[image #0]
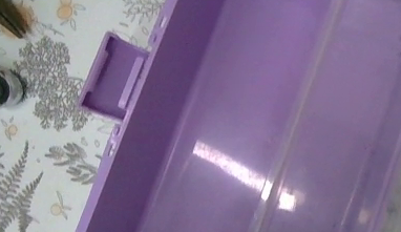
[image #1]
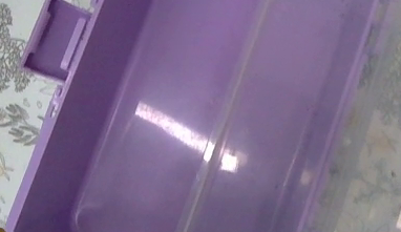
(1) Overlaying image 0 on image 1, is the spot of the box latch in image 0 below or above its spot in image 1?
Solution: Below
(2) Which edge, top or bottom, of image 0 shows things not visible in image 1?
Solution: Top
